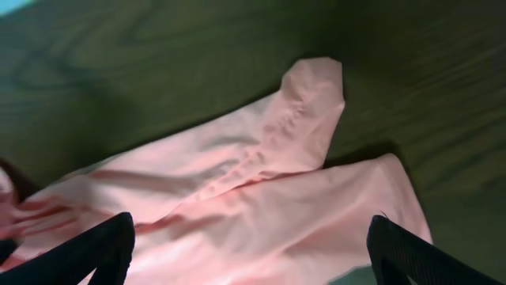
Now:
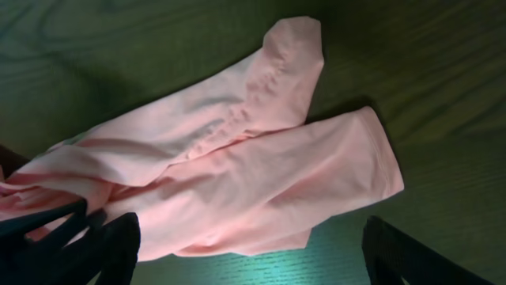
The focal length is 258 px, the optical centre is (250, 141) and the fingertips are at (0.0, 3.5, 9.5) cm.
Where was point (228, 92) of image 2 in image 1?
[244, 132]
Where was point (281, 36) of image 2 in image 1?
[300, 78]
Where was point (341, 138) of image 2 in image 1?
[362, 187]
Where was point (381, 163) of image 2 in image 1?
[406, 216]
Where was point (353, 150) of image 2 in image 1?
[375, 200]
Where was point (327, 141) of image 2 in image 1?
[347, 189]
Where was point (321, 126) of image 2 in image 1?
[340, 172]
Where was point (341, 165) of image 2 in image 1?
[362, 215]
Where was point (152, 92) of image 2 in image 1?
[165, 126]
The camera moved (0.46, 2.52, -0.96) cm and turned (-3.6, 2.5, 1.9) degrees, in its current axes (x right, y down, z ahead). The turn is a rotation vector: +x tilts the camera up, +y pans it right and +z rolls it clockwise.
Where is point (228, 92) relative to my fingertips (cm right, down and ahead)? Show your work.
Same point in image 1: (244, 132)
Lens distortion: small
Without the rotation = (244, 132) rotated by (3.6, -2.5, -1.9) degrees = (232, 116)
Shift in y = 116 - 92 = 24 px
Pixels from centre = 116 - 141 = -25 px
Depth = (focal length · move down - pixels from centre · move ahead) / shift = (258 · 2.52 - (-25) · (-0.96)) / 24 = (650.16 - 24) / 24 = 626.16 / 24 = 26.1 cm
Right of the camera = (x - centre x) · depth / focal length = (228 - 250) · 26.1 / 258 = -2.2 cm
Down from the camera = (y - centre y) · depth / focal length = (92 - 141) · 26.1 / 258 = -5.0 cm
From the fingertips = (right, down, depth) - fingertips = (-2.2, -5.0, 26.1) - (0.0, 3.5, 9.5) = (-2.2, -8.5, 16.6) cm
Between the fingers? no
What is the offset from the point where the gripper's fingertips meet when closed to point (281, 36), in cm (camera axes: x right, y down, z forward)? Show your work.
Same point in image 1: (300, 78)
Lens distortion: small
Without the rotation = (300, 78) rotated by (3.6, -2.5, -1.9) degrees = (287, 60)
Shift in y = 60 - 36 = 24 px
Pixels from centre = 60 - 141 = -81 px
Depth = (focal length · move down - pixels from centre · move ahead) / shift = (258 · 2.52 - (-81) · (-0.96)) / 24 = (650.16 - 77.76) / 24 = 572.4 / 24 = 23.8 cm
Right of the camera = (x - centre x) · depth / focal length = (281 - 250) · 23.8 / 258 = 2.9 cm
Down from the camera = (y - centre y) · depth / focal length = (36 - 141) · 23.8 / 258 = -9.7 cm
From the fingertips = (right, down, depth) - fingertips = (2.9, -9.7, 23.8) - (0.0, 3.5, 9.5) = (2.9, -13.2, 14.3) cm
Between the fingers? no
